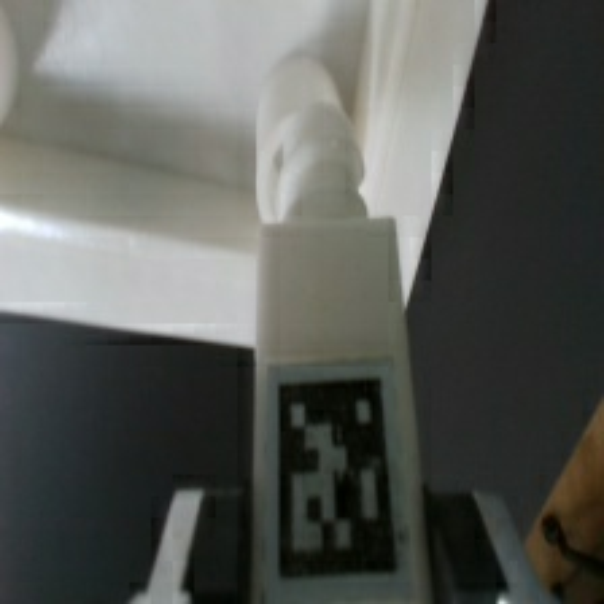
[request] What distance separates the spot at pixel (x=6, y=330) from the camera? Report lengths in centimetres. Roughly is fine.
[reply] 19
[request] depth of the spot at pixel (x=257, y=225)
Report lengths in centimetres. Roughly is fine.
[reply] 16
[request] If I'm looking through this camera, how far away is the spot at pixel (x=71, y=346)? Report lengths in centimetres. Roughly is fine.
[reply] 20
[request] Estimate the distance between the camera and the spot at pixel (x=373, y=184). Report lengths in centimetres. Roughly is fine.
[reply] 14
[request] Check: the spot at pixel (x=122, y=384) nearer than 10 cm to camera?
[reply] No.
